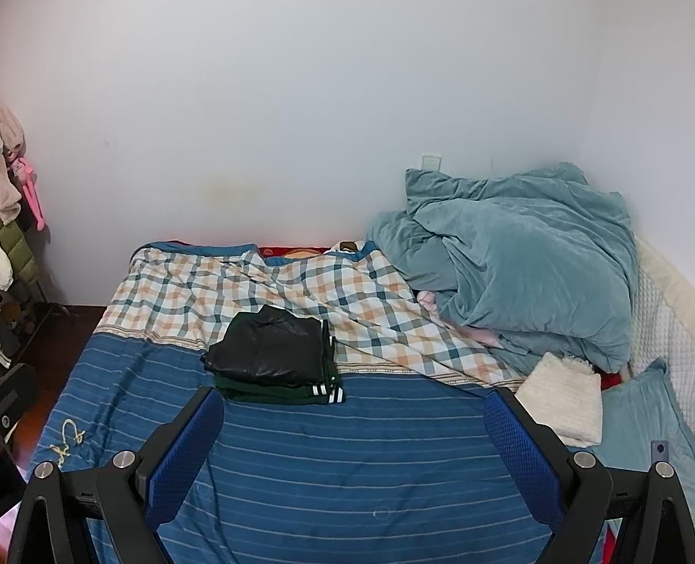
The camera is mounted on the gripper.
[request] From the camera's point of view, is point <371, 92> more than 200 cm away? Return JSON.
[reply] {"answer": false}
